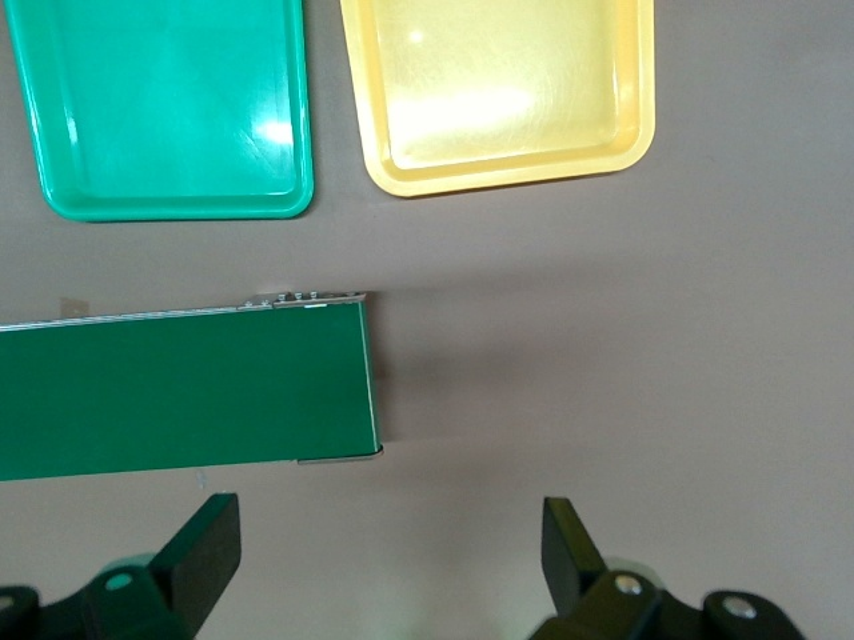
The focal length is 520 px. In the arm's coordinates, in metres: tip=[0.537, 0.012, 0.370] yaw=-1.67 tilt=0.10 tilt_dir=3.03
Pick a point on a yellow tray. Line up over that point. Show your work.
Yellow tray: pixel (482, 92)
Going straight down, the gripper lands at: (416, 302)
Offset right in the picture ≈ 0.064 m
Offset up in the picture ≈ 0.199 m
Picture right, in the arm's axes = (cos(yaw), sin(yaw)) = (cos(-1.67), sin(-1.67)) = (-0.099, -0.995)
Picture up, in the arm's axes = (-sin(yaw), cos(yaw)) = (0.995, -0.099)
Move = offset right × picture right + offset up × picture up = 0.064 × (-0.099, -0.995) + 0.199 × (0.995, -0.099) = (0.192, -0.083) m
Goal = tip + move = (0.537, 0.012) + (0.192, -0.083) = (0.729, -0.071) m
Length of the move = √(0.192² + (-0.083)²) = 0.209 m
Lined up before moving (within 0.02 m)? 0.209 ≥ 0.02, so no
